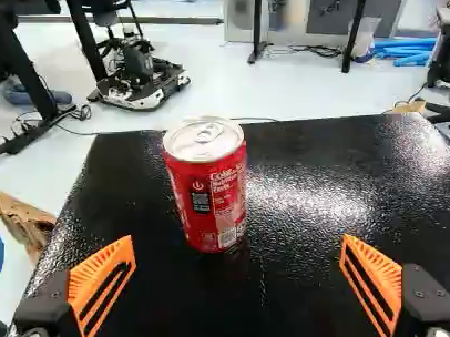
<question>Depth to the red can, please.
A) 36.5 cm B) 17.3 cm</question>
<answer>B</answer>
<question>Verify: width of the red can > 7.3 cm?
A) No B) Yes</question>
<answer>A</answer>
<question>Give me the direct distance from the red can @ (x=205, y=149) to the barcode @ (x=227, y=237).
A) 8.6 cm B) 24.8 cm C) 14.6 cm</question>
<answer>A</answer>
<question>Tell me the distance from the viewpoint to the barcode @ (x=227, y=237).
A) 16.0 cm B) 22.4 cm</question>
<answer>B</answer>
<question>I'm curious how long the red can is.
A) 5.7 cm B) 11.2 cm</question>
<answer>B</answer>
